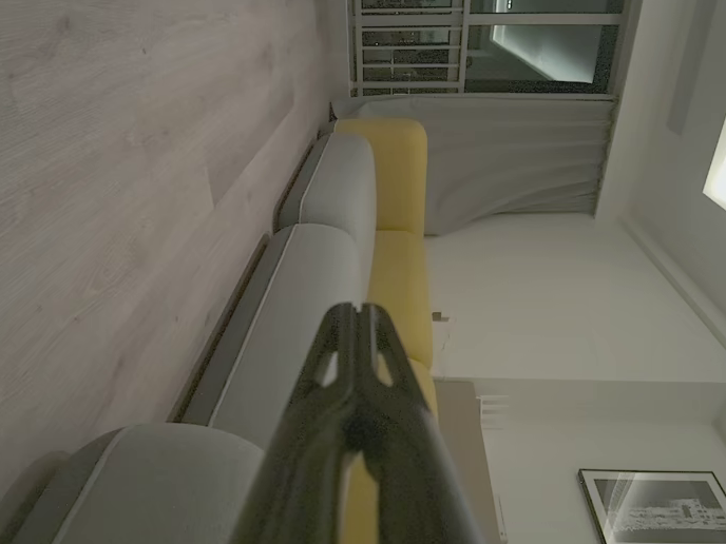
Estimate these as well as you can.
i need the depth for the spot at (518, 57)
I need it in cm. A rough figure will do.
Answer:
367 cm
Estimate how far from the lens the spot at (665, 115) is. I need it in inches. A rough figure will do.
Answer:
141 in
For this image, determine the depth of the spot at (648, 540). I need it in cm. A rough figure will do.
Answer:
208 cm
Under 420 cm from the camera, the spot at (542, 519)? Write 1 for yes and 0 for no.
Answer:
1
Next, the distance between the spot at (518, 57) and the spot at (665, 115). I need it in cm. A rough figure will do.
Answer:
112 cm
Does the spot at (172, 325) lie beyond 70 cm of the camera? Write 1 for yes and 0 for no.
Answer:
1
